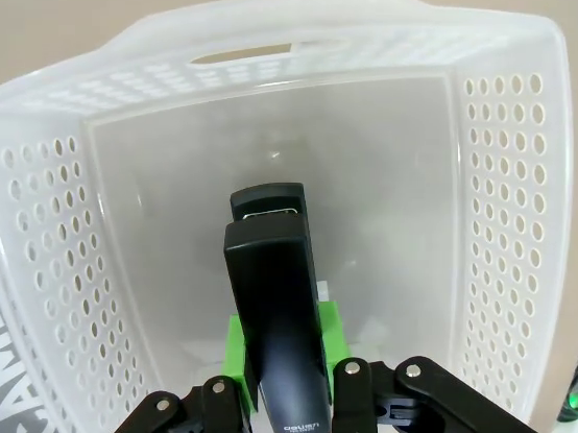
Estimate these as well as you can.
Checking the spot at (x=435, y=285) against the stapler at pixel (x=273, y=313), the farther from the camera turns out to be the spot at (x=435, y=285).
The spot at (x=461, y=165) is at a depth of 18.3 cm.
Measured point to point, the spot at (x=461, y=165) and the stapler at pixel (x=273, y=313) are 12.7 cm apart.
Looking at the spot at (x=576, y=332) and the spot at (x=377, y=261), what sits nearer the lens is the spot at (x=377, y=261).
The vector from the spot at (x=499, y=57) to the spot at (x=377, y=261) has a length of 11.7 cm.
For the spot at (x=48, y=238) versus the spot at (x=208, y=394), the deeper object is the spot at (x=48, y=238).
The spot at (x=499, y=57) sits 13.2 cm from the camera.
